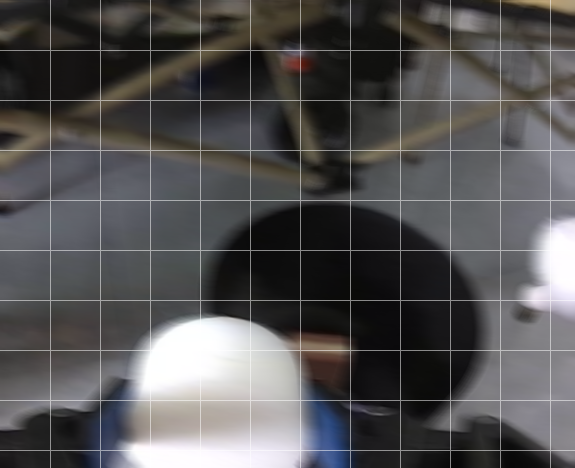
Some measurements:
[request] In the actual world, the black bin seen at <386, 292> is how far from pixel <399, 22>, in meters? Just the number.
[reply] 0.27
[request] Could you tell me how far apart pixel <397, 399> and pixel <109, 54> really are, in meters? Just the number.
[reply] 0.69
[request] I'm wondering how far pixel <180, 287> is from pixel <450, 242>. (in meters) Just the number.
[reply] 0.48
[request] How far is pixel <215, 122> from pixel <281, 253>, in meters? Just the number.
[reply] 0.67
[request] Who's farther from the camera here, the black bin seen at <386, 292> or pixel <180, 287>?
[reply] pixel <180, 287>
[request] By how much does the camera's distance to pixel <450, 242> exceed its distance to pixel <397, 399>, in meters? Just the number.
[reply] 0.35
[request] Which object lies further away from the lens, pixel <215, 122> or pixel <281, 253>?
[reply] pixel <215, 122>
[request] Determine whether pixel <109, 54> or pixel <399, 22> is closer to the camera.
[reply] pixel <399, 22>
